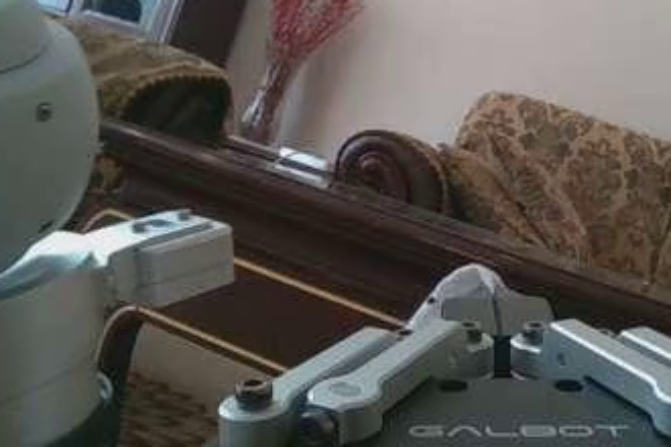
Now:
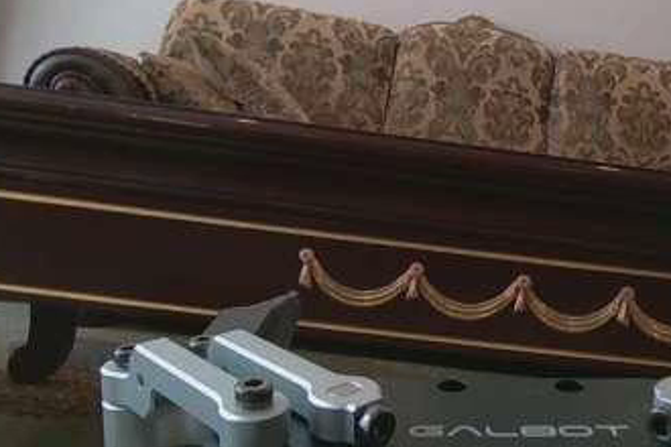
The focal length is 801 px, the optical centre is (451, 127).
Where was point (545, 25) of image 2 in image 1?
out of view
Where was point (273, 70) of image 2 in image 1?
[558, 174]
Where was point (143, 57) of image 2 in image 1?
[440, 148]
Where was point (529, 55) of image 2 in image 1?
out of view
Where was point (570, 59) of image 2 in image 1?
out of view
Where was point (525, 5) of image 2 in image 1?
out of view
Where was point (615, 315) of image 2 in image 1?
out of view
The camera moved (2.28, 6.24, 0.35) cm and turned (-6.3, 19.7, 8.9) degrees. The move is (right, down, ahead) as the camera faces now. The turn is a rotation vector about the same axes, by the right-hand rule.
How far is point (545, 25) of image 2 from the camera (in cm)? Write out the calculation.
In image 1: out of view, so can't triangulate
Depth ≈ 297.6 cm
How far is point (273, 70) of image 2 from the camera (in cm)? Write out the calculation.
In image 1: (558, 174)
Lens distortion: small
With the camera's turn undone = (558, 174) rotated by (6.3, -19.7, -8.9) degrees = (279, 90)
Parallax in y = 90 − 70 = 20 px
Pixels from centre = 90 − 127 = -37 px
Depth = (focal length × move down − pixels from centre × move ahead) / parallax = (801 × 6.24 − (-37) × 0.35) / 20 = (4998.24 − (-12.95)) / 20 = 5011.19 / 20 = 250.6 cm
